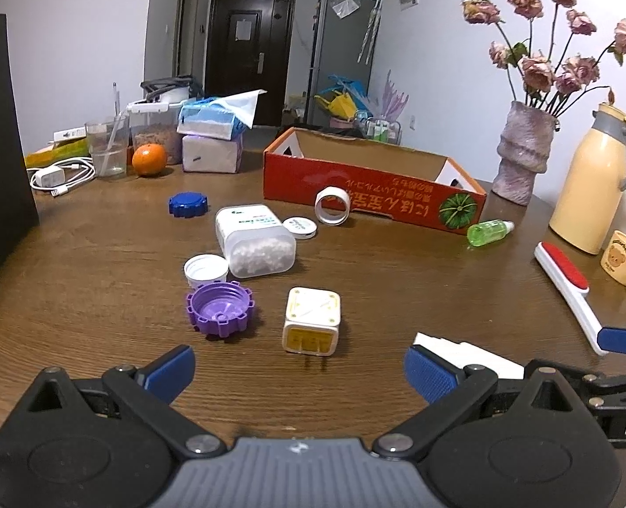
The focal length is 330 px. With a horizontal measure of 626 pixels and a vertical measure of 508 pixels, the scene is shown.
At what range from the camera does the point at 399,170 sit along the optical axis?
2.087ft

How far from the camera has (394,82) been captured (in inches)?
85.68

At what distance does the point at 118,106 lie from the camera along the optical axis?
216.5cm

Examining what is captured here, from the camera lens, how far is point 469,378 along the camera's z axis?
0.282 feet

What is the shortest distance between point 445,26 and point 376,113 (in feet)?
3.227

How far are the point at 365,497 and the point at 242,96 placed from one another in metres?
0.608

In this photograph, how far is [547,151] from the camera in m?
0.591

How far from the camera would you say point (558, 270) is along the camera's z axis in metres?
0.366

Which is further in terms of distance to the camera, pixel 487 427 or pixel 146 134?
pixel 146 134

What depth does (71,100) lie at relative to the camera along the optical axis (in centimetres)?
205.3

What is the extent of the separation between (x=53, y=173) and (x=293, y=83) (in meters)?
4.414

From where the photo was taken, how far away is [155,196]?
0.444 meters

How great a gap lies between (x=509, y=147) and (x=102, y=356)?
2.693ft

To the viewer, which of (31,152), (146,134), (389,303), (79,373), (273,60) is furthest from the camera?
(273,60)

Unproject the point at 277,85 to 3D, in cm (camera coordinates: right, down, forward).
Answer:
(-48.3, -238.6, 419.8)

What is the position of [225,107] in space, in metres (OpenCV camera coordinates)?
(-0.144, -0.246, 0.497)

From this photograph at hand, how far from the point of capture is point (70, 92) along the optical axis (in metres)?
2.012

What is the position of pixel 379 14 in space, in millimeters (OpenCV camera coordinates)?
(634, -2208, 2395)

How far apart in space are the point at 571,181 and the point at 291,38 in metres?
4.453

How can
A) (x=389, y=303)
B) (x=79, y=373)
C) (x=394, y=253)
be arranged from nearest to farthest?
(x=79, y=373) → (x=389, y=303) → (x=394, y=253)

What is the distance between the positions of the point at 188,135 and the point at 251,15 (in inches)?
173.15

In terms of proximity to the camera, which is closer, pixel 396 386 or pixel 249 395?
pixel 249 395

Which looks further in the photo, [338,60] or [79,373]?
[338,60]
